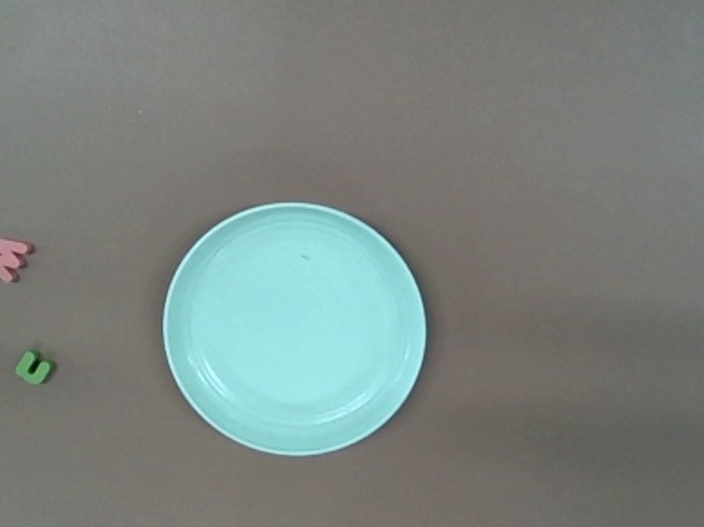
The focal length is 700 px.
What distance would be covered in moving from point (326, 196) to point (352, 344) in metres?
0.12

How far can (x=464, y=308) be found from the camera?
54.5 centimetres

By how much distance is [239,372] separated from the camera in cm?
55.4

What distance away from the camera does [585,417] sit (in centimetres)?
55.9

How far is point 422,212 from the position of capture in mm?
533

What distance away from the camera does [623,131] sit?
1.705 feet

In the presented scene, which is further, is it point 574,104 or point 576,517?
point 576,517

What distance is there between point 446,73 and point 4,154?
1.109ft

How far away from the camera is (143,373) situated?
0.56 meters

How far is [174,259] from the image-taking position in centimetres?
54.3

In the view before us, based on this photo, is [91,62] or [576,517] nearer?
[91,62]

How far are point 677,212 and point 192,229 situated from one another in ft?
1.20

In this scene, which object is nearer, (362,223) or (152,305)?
(362,223)

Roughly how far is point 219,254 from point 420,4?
232mm

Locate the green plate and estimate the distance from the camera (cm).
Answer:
[295,328], 54.7 cm

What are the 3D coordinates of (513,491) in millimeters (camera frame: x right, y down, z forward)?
(133, 188, 571)

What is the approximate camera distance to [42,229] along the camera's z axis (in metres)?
0.54

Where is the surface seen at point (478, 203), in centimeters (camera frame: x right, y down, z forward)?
(9.5, -4.4, 53.1)
